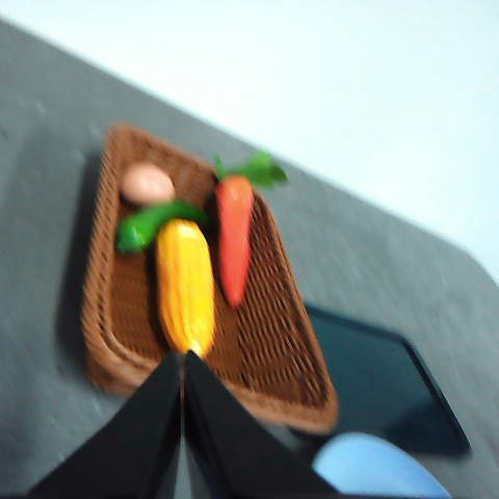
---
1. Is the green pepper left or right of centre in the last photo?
Left.
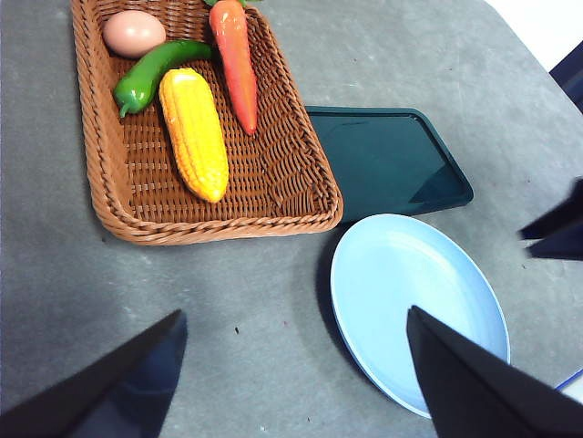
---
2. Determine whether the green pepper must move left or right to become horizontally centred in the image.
Right.
